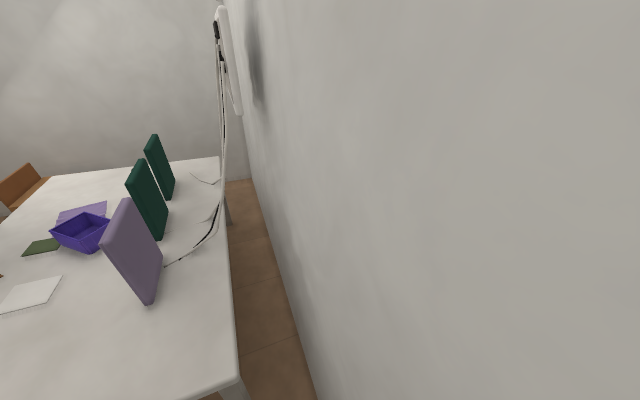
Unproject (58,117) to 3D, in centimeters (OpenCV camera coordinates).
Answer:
(-245.4, -77.4, 214.5)

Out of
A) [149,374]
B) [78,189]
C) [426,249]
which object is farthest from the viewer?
[78,189]

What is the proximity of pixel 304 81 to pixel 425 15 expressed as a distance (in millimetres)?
352

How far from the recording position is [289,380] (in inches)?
52.65

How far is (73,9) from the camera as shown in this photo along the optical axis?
1830 millimetres

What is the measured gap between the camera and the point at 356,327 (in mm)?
501

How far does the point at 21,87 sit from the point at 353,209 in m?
3.19

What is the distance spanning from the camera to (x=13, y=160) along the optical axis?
2.20 metres

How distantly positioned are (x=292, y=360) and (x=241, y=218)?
1.50m

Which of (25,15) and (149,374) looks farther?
(25,15)

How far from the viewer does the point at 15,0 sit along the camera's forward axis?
1.71m

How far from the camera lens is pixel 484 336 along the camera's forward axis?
0.20m

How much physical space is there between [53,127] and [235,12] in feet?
7.20

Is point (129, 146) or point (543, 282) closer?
point (543, 282)

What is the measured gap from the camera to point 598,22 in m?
0.11

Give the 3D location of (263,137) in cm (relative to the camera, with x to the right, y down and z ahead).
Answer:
(-32.4, -35.9, 131.2)

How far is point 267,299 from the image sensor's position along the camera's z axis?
1742 mm

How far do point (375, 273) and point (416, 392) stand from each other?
0.553 ft

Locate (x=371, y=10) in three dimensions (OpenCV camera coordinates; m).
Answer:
(0.059, -0.217, 0.262)

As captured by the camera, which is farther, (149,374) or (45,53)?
(45,53)

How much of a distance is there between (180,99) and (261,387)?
2.66 meters

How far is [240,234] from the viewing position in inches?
90.47

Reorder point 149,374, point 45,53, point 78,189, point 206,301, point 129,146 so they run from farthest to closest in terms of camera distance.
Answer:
point 129,146
point 45,53
point 78,189
point 206,301
point 149,374
